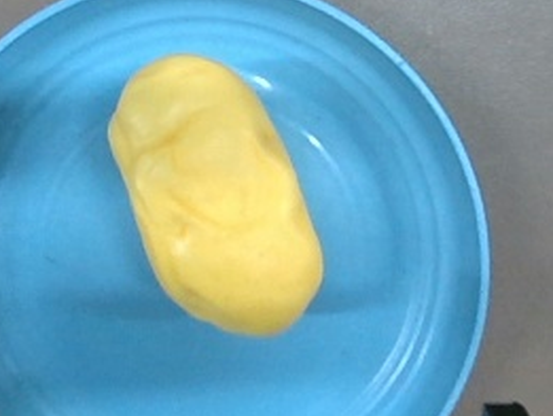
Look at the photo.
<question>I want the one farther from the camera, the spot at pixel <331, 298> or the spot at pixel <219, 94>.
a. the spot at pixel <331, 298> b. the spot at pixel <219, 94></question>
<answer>a</answer>
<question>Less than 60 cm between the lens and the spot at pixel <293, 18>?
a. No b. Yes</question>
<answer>b</answer>
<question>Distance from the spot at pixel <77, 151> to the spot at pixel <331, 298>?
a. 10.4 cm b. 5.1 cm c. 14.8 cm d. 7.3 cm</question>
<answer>a</answer>
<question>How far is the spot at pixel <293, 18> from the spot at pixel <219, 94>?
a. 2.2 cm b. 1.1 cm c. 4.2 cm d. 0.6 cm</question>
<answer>c</answer>
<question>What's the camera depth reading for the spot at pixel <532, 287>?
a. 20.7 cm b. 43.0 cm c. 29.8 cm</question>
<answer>c</answer>
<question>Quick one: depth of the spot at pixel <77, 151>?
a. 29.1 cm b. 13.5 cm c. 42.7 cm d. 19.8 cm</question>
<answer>a</answer>
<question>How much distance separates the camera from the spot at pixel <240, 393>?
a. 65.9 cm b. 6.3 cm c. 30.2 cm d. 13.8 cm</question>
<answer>c</answer>
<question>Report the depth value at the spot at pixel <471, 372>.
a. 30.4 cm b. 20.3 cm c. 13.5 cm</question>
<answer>a</answer>
